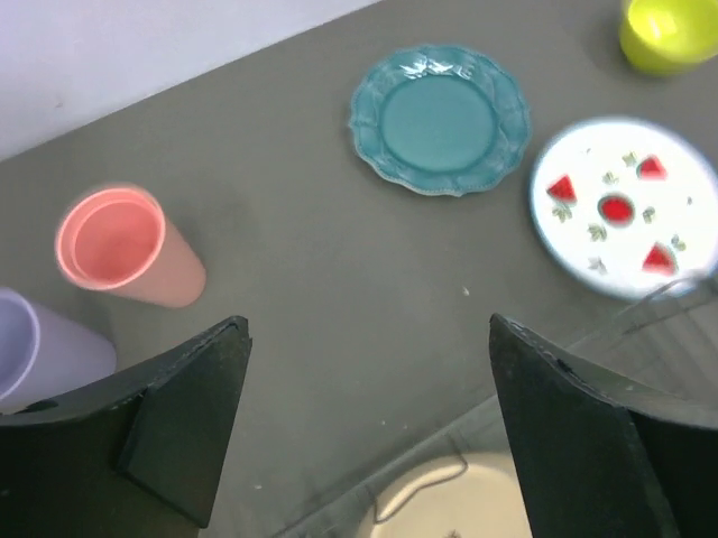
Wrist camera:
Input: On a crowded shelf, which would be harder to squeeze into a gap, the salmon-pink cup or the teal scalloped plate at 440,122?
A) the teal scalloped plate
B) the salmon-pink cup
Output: A
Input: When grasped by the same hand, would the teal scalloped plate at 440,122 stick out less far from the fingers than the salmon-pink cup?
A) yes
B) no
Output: B
